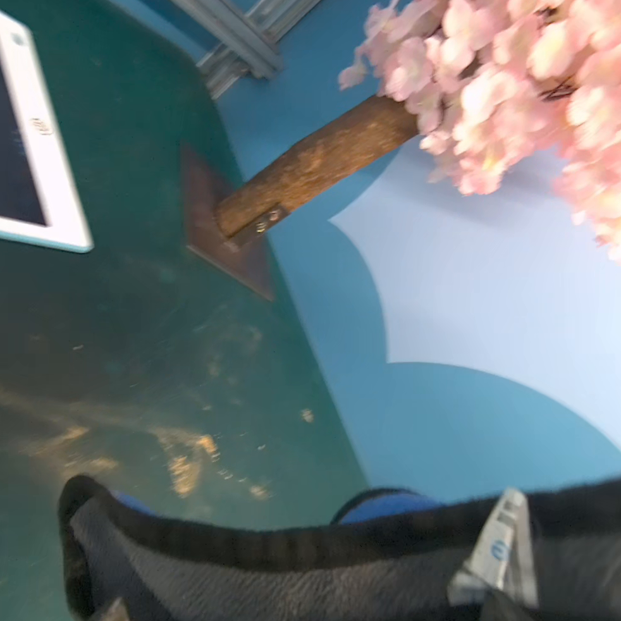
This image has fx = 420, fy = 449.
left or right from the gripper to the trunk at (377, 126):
right
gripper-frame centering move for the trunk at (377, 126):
right 2.6 inches, up 3.6 inches
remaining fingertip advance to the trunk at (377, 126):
14.7 inches
